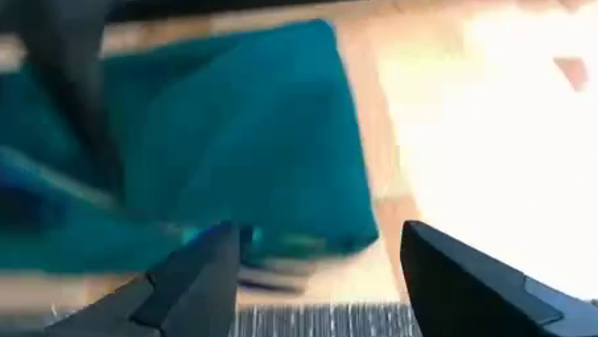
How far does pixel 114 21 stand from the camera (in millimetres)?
283

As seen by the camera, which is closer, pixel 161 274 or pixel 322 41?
pixel 161 274

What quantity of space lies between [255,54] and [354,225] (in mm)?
115

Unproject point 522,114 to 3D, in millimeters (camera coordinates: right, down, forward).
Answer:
(108, -26, 207)

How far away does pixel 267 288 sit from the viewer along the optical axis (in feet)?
0.544

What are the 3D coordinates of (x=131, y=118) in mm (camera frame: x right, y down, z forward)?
(-87, -26, 219)

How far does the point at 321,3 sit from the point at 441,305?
235 millimetres

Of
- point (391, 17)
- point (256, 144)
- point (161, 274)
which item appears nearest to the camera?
point (161, 274)

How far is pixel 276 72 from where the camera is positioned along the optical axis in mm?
228

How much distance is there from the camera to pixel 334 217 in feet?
0.592

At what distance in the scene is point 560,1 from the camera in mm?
257

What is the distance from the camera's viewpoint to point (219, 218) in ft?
0.601

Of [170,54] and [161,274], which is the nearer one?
[161,274]

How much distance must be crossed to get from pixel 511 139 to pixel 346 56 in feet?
0.323

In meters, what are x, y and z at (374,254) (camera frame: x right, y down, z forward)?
(0.030, 0.034, 0.171)

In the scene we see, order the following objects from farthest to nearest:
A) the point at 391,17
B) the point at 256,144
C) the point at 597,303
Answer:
the point at 391,17, the point at 256,144, the point at 597,303

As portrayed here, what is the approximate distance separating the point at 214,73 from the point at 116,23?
0.338 feet

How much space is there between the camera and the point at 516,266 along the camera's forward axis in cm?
16.3

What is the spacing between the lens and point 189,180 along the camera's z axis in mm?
195

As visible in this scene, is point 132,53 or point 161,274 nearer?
point 161,274

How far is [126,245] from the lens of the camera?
17.7cm

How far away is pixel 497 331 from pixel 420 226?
3.4 cm

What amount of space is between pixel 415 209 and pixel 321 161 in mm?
47
